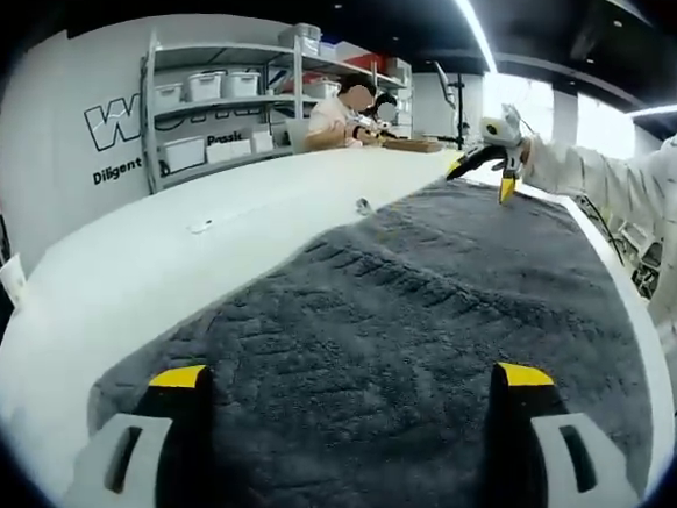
Of the person at column 342, row 111 and the white table at column 147, row 262, the more distant from the viewpoint is the person.
The dark grey towel at column 391, row 321 lies at roughly fourteen centimetres from the camera.
The depth of the point at column 277, row 431 is eight centimetres.
Of the point at column 292, row 188 and the point at column 401, row 123, the lower depth value goes to the point at column 292, row 188.
The z-distance from the camera to the point at column 243, row 154 is two hundred eighteen centimetres.
Straight-line distance, the white table at column 147, row 262 to the dark grey towel at column 391, row 321: twenty-eight centimetres.
